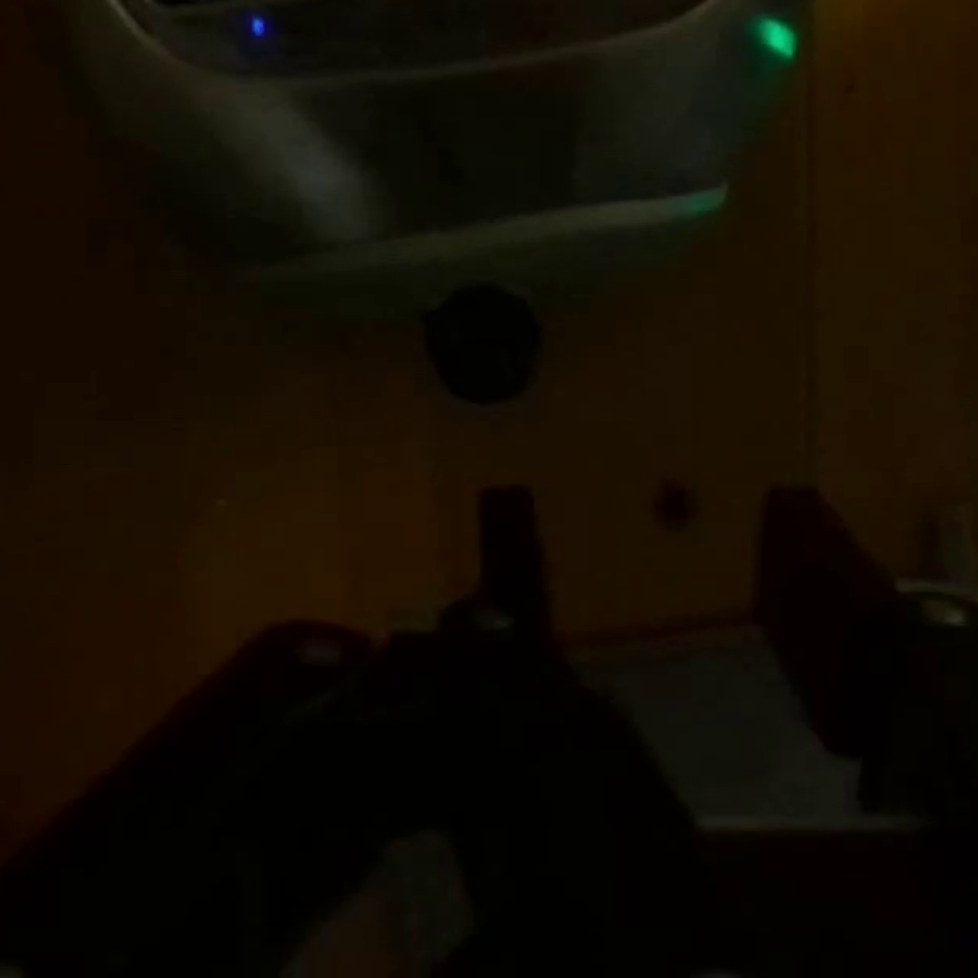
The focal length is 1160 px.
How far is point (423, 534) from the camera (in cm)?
37.7
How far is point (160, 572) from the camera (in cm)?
37.6
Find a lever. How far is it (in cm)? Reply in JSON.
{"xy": [483, 344], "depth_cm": 20.8}
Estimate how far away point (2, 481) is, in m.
0.36
